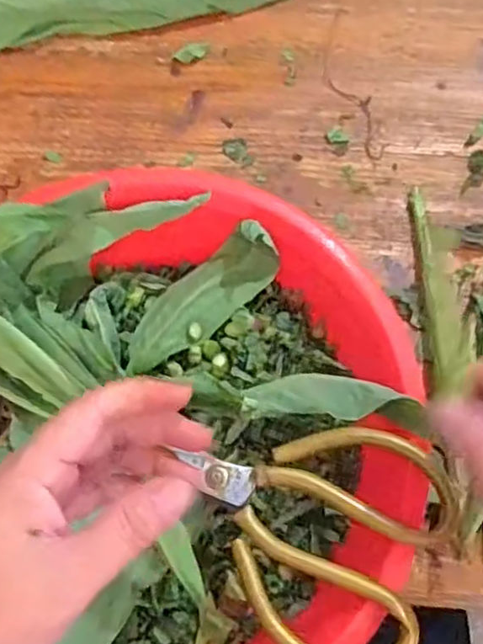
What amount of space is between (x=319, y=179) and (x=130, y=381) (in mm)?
305

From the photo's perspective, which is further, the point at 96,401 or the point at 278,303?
the point at 278,303

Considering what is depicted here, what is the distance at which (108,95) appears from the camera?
1.712ft

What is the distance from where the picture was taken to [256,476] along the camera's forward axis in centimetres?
33.3

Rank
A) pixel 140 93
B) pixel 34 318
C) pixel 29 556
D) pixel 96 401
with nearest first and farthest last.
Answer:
pixel 29 556 → pixel 96 401 → pixel 34 318 → pixel 140 93

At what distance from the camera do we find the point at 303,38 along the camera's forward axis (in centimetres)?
54.3

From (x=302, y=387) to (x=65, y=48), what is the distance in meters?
0.370

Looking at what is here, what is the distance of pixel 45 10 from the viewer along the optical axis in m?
0.523

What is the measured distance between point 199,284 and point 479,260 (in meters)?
0.222

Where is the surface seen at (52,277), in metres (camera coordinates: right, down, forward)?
(-0.120, -0.028, 0.403)

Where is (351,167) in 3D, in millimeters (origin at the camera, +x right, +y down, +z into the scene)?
(85, -120, 508)

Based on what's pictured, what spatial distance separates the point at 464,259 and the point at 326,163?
127 millimetres

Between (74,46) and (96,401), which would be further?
(74,46)

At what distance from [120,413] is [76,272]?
0.182m

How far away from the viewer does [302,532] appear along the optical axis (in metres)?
0.371

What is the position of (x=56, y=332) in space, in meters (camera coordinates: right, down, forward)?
(-0.110, 0.006, 0.377)

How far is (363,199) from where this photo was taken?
499mm

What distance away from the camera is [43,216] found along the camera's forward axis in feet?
1.186

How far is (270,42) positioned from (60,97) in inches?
7.10

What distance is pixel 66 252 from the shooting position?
390mm

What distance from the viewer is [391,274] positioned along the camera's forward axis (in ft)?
1.571

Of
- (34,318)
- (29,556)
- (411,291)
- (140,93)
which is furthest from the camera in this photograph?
(140,93)

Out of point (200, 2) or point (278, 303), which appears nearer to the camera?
point (278, 303)
